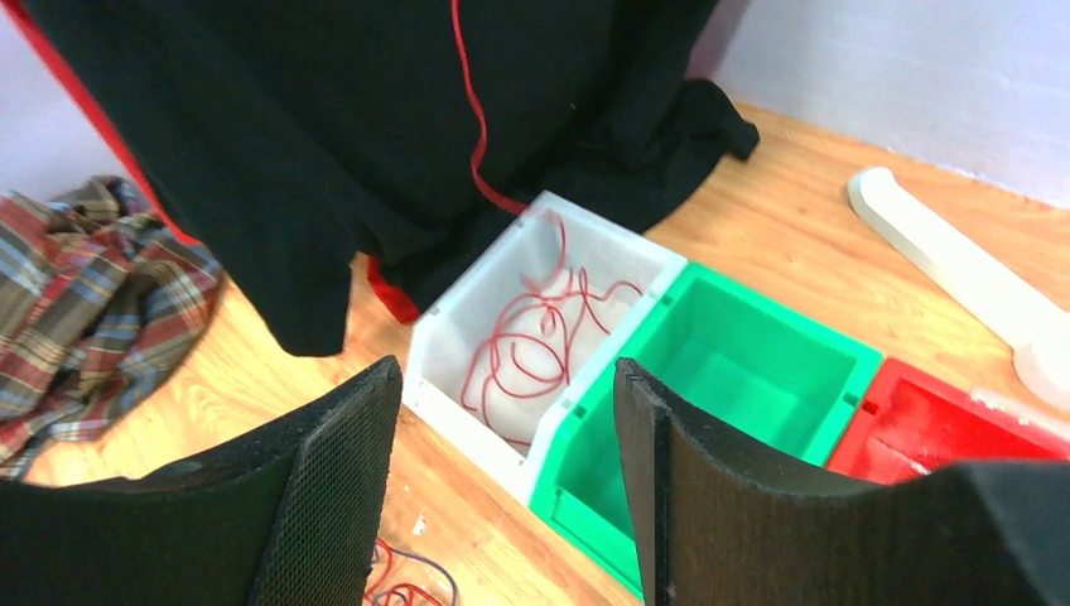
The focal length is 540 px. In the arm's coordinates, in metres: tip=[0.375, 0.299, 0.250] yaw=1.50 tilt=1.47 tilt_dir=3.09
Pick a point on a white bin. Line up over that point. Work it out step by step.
White bin: at (618, 255)
Where the gripper would land: (578, 529)
Offset right in the image ≈ 0.039 m
Offset up in the image ≈ 0.174 m
Image right, in the arm's axes = (cos(yaw), sin(yaw)) = (cos(1.50), sin(1.50)) = (0.071, 0.997)
Image up, in the arm's axes = (-sin(yaw), cos(yaw)) = (-0.997, 0.071)
Move = offset right × image right + offset up × image up = 0.039 × (0.071, 0.997) + 0.174 × (-0.997, 0.071) = (-0.171, 0.051) m
Goal = tip + move = (0.375, 0.299) + (-0.171, 0.051) = (0.204, 0.350) m
Length of the move = √((-0.171)² + 0.051²) = 0.178 m
Lined up to begin with (within 0.02 m)? 0.178 ≥ 0.02, so no
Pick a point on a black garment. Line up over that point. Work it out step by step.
Black garment: at (284, 104)
Where the gripper would land: (578, 529)
Offset right in the image ≈ -0.114 m
Offset up in the image ≈ 0.152 m
Image right, in the arm's axes = (cos(yaw), sin(yaw)) = (cos(1.50), sin(1.50)) = (0.071, 0.997)
Image up, in the arm's axes = (-sin(yaw), cos(yaw)) = (-0.997, 0.071)
Move = offset right × image right + offset up × image up = -0.114 × (0.071, 0.997) + 0.152 × (-0.997, 0.071) = (-0.160, -0.103) m
Goal = tip + move = (0.375, 0.299) + (-0.160, -0.103) = (0.215, 0.196) m
Length of the move = √((-0.160)² + (-0.103)²) = 0.190 m
Lined up to begin with (within 0.02 m)? 0.190 ≥ 0.02, so no
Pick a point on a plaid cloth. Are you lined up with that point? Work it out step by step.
Plaid cloth: at (109, 291)
Where the gripper would land: (578, 529)
Offset right in the image ≈ -0.373 m
Offset up in the image ≈ 0.186 m
Image right, in the arm's axes = (cos(yaw), sin(yaw)) = (cos(1.50), sin(1.50)) = (0.071, 0.997)
Image up, in the arm's axes = (-sin(yaw), cos(yaw)) = (-0.997, 0.071)
Move = offset right × image right + offset up × image up = -0.373 × (0.071, 0.997) + 0.186 × (-0.997, 0.071) = (-0.212, -0.359) m
Goal = tip + move = (0.375, 0.299) + (-0.212, -0.359) = (0.163, -0.060) m
Length of the move = √((-0.212)² + (-0.359)²) = 0.417 m
Lined up (within 0.02 m)? 0.417 ≥ 0.02, so no
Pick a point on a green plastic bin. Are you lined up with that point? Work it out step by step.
Green plastic bin: at (767, 369)
Where the gripper would land: (578, 529)
Offset right in the image ≈ 0.130 m
Offset up in the image ≈ 0.100 m
Image right, in the arm's axes = (cos(yaw), sin(yaw)) = (cos(1.50), sin(1.50)) = (0.071, 0.997)
Image up, in the arm's axes = (-sin(yaw), cos(yaw)) = (-0.997, 0.071)
Move = offset right × image right + offset up × image up = 0.130 × (0.071, 0.997) + 0.100 × (-0.997, 0.071) = (-0.090, 0.137) m
Goal = tip + move = (0.375, 0.299) + (-0.090, 0.137) = (0.285, 0.436) m
Length of the move = √((-0.090)² + 0.137²) = 0.164 m
Lined up (within 0.02 m)? 0.164 ≥ 0.02, so no
